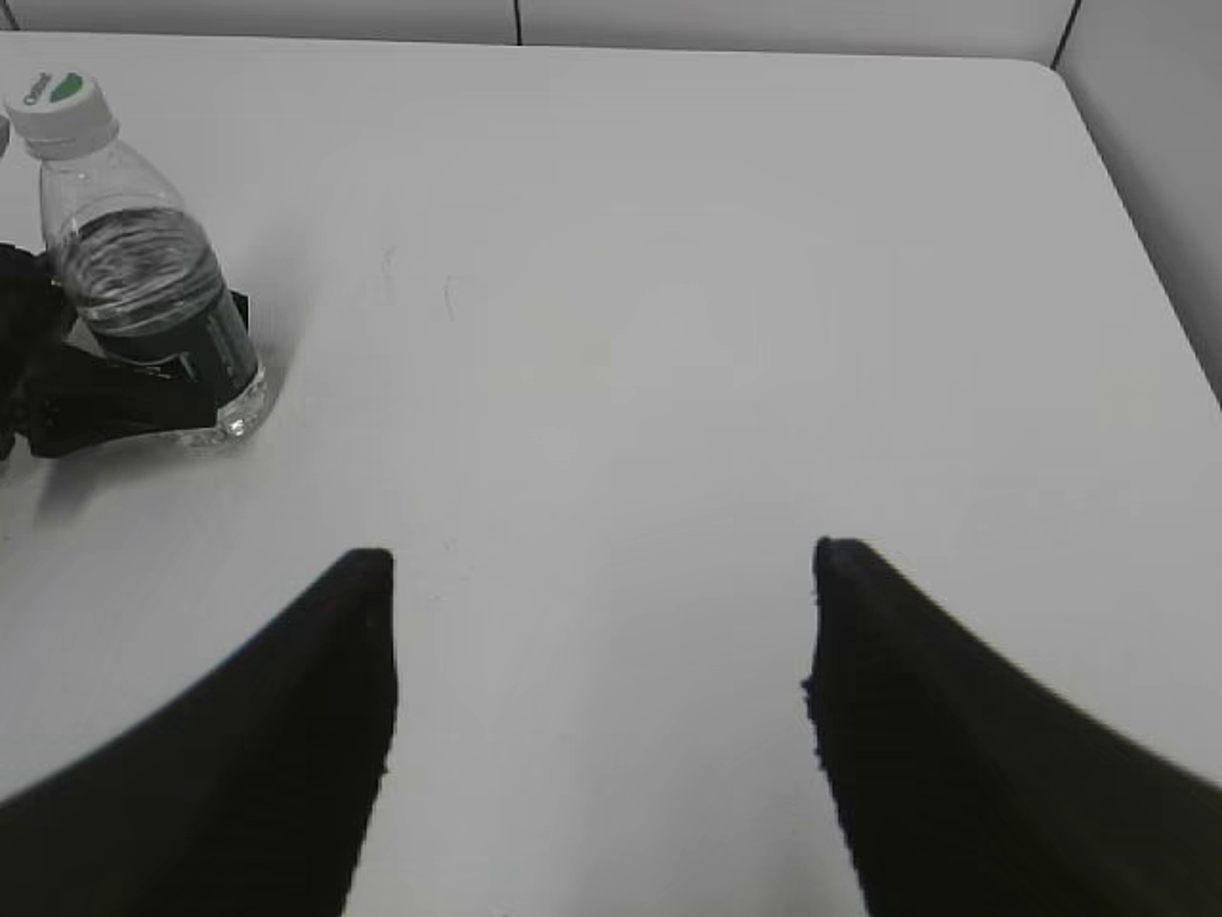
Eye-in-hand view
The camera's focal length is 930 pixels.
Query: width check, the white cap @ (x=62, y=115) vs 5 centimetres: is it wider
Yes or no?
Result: no
